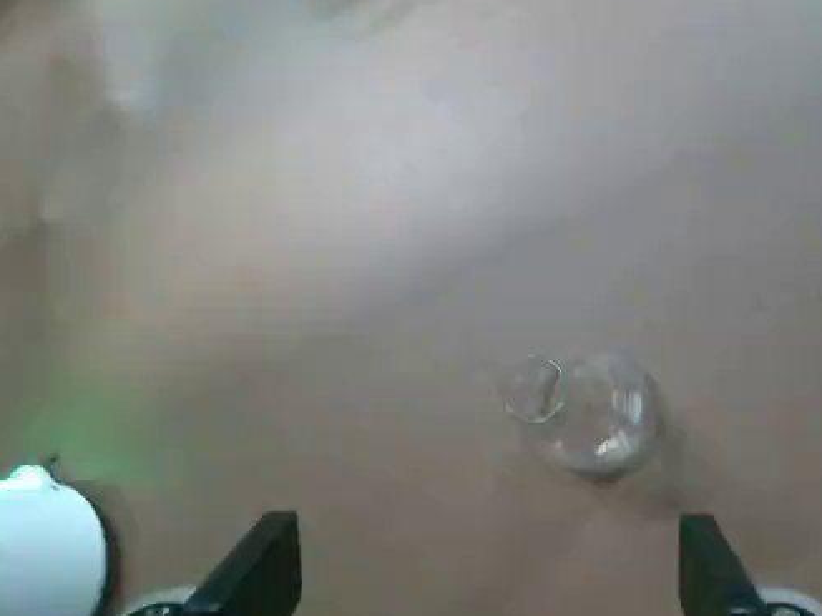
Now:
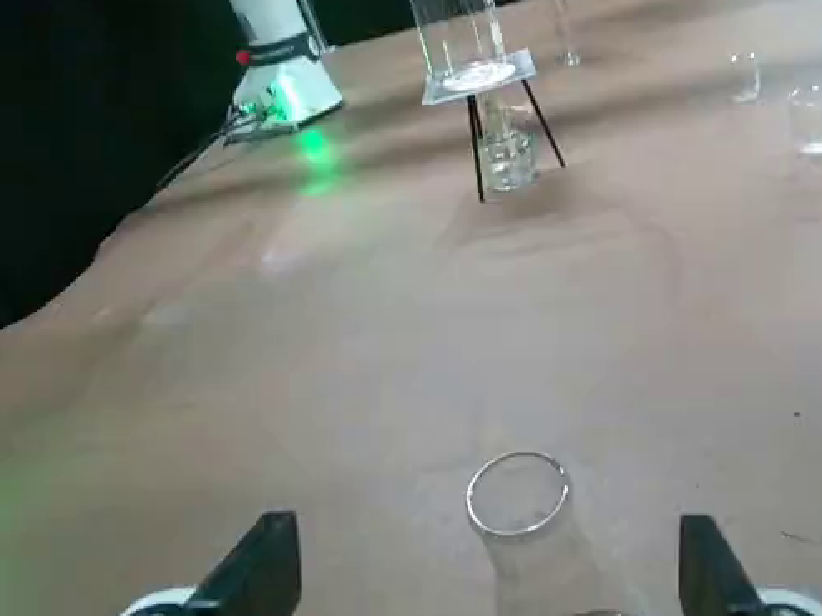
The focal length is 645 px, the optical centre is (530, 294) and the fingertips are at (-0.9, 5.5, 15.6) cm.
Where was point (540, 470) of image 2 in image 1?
[538, 374]
